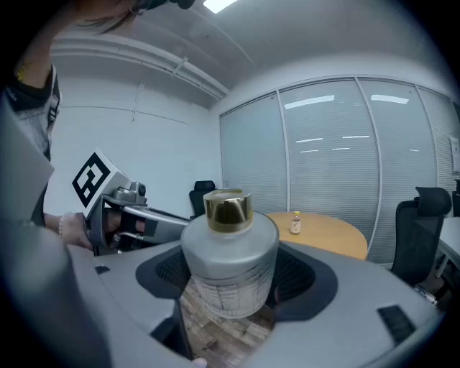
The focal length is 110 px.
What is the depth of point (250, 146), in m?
1.53
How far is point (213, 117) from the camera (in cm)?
190.0
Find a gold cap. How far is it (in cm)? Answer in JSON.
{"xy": [228, 207], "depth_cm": 6.0}
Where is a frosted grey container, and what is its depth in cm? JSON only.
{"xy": [231, 244], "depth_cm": 5.9}
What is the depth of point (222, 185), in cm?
192.0
